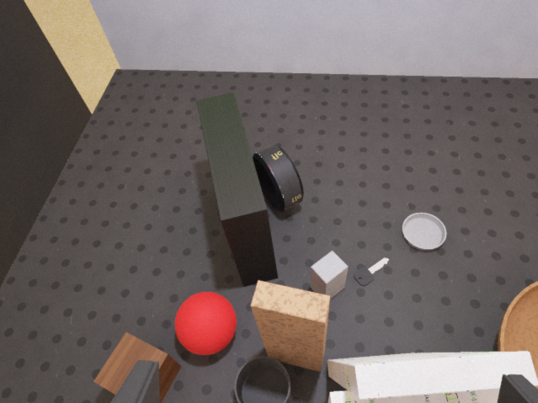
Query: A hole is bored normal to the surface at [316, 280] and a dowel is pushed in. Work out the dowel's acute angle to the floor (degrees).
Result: 0
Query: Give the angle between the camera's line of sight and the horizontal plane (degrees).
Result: 55
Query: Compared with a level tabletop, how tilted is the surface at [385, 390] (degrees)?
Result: 14
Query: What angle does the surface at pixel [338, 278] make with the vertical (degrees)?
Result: 1
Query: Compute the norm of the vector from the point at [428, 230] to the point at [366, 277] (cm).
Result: 11
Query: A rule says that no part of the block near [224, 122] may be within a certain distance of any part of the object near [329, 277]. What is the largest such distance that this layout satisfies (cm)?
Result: 4
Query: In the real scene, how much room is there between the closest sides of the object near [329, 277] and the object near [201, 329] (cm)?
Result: 9
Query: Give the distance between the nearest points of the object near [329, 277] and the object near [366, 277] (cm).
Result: 2
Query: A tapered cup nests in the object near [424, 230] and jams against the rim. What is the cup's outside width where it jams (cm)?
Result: 5
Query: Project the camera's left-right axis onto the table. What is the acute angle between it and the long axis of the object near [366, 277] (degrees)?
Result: 33
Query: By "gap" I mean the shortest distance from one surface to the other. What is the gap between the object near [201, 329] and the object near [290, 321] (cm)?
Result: 4
